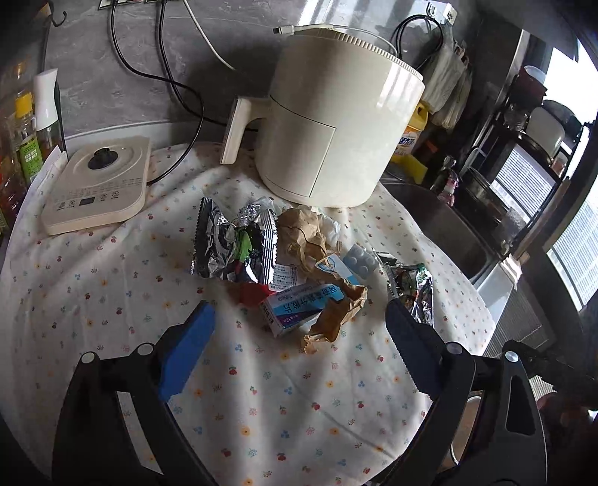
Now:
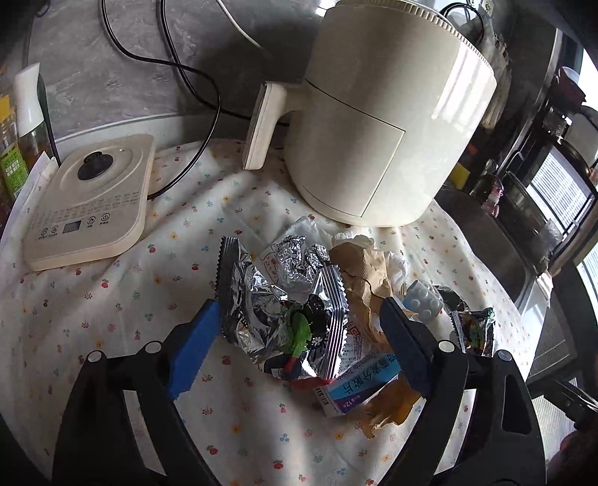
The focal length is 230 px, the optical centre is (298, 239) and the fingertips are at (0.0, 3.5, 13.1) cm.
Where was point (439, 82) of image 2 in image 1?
[372, 94]
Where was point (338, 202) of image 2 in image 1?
[290, 186]
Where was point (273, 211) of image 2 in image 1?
[241, 193]
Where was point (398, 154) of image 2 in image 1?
[335, 148]
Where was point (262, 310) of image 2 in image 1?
[224, 238]
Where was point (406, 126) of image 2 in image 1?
[339, 126]
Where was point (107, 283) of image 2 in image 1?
[115, 239]
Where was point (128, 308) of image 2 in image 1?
[130, 257]
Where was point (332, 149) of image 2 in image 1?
[284, 145]
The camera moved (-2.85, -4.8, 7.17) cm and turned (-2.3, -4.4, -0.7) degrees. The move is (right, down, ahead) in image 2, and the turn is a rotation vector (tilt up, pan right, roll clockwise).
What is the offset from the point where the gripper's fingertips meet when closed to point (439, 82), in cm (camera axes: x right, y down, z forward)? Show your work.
Match in image 1: (372, 94)
Lens distortion: too large to triangulate
Depth by eye: about 13.6 cm
Right of the camera: about 12.3 cm
Down from the camera: about -13.6 cm
From the fingertips = (right, down, depth) - fingertips = (12.3, -13.6, 13.6) - (0.0, 3.5, 13.1) = (12.3, -17.1, 0.5) cm
If I closed now, would that point be between the fingertips? no
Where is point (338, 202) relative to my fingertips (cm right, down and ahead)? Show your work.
Match in image 1: (290, 186)
Lens distortion: small
With the camera's turn undone = (290, 186) rotated by (2.3, 4.4, 0.7) degrees = (308, 176)
Parallax in x = 308 - 338 = -30 px
Pixels from centre = 308 - 298 = 10 px
Depth = (focal length * move right - pixels from centre * move ahead) / parallax = (230 * (-2.85) - 10 * 7.17) / (-30) = (-655.5 - 71.7) / (-30) = -727.2 / (-30) = 24.2 cm
Right of the camera = (x - centre x) * depth / focal length = (338 - 298) * 24.2 / 230 = 4.2 cm
Down from the camera = (y - centre y) * depth / focal length = (202 - 239) * 24.2 / 230 = -3.9 cm
From the fingertips = (right, down, depth) - fingertips = (4.2, -3.9, 24.2) - (0.0, 3.5, 13.1) = (4.2, -7.4, 11.1) cm
If I closed now, would that point be between the fingertips? no
